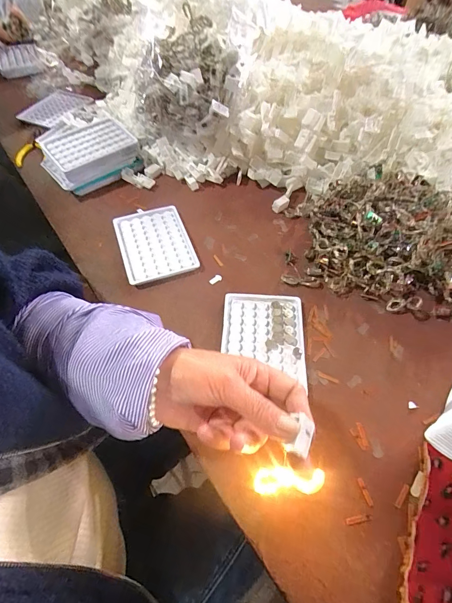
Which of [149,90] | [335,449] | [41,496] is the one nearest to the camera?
[41,496]

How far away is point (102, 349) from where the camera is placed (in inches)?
10.40

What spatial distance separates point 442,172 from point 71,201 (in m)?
0.59

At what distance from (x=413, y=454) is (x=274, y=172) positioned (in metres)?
0.43

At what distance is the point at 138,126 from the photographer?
1.956 feet

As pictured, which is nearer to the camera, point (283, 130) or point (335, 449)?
point (335, 449)

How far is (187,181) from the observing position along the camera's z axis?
0.55 meters

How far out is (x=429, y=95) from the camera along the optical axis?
0.54 m

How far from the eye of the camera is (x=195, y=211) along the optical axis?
525mm

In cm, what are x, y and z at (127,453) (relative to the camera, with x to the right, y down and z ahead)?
(-16.4, 25.3, 54.5)

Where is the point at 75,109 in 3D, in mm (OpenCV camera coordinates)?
(-325, -413, 704)

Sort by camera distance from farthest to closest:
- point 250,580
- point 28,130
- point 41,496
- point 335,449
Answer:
point 28,130 > point 250,580 > point 335,449 > point 41,496

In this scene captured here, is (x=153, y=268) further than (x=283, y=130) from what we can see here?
No

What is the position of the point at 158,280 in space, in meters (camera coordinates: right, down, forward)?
(-0.090, -0.027, 0.434)

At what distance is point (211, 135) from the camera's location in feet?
1.74

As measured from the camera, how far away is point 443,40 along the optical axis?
0.73 meters

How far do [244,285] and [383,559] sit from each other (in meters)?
0.31

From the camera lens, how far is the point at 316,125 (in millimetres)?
511

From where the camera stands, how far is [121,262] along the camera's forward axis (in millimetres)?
452

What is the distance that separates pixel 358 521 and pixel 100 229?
0.48 metres

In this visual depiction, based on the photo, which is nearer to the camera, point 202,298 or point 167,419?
point 167,419

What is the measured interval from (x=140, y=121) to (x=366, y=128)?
1.256 ft

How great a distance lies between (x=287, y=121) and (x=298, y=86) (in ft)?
0.20
